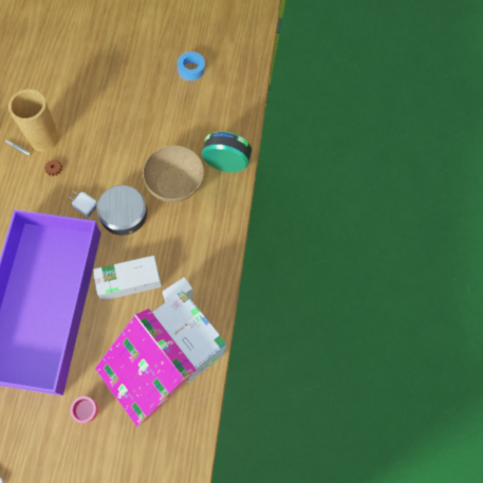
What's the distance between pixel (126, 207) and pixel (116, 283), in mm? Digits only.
137
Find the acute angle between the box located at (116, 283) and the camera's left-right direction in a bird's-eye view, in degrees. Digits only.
15
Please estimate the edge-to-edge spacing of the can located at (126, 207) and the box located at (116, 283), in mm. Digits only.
60
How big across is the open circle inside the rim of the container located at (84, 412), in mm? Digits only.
32
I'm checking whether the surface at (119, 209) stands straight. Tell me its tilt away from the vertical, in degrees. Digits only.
90
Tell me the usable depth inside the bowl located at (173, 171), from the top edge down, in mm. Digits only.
44
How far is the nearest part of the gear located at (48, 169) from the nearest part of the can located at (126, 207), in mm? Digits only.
102
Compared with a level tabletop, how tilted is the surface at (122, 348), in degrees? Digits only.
51
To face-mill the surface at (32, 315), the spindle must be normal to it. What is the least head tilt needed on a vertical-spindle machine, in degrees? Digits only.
0
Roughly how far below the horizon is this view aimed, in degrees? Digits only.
68
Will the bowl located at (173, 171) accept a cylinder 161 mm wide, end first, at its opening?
no
